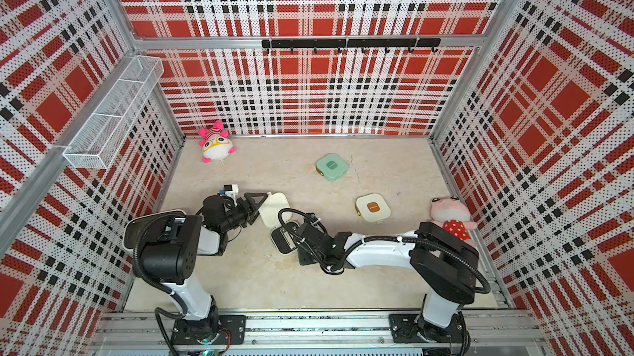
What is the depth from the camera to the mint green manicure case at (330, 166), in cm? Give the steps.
Physical size ~ 12.9 cm
Edge pixels: (320, 155), (341, 176)
Size in the image = sqrt((341 - 320)**2 + (176 - 155)**2) = 30 px
Focal length ~ 270 px
Depth = focal length * physical size / size in the image = 270 * 12.9 / 30 = 116.1 cm
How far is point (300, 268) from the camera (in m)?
0.86
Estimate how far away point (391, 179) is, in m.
1.09
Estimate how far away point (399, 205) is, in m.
1.01
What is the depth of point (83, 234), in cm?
71.3
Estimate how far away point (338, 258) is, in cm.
61.9
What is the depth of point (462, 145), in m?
1.09
